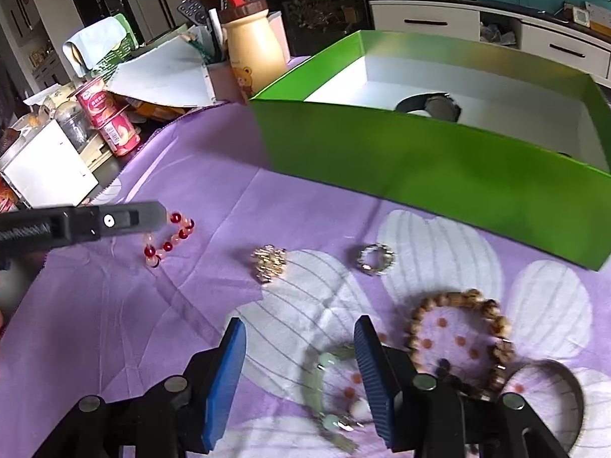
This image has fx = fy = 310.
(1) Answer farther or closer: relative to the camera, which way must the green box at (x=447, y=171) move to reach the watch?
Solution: Farther.
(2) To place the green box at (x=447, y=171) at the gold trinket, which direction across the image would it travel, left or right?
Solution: Left.
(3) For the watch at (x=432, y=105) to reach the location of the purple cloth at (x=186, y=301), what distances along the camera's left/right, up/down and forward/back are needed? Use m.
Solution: Left: 0.202 m / down: 0.171 m / back: 0.056 m.
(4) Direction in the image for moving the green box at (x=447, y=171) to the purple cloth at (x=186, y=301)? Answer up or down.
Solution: Down.
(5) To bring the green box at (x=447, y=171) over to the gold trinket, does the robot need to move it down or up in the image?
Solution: Down.
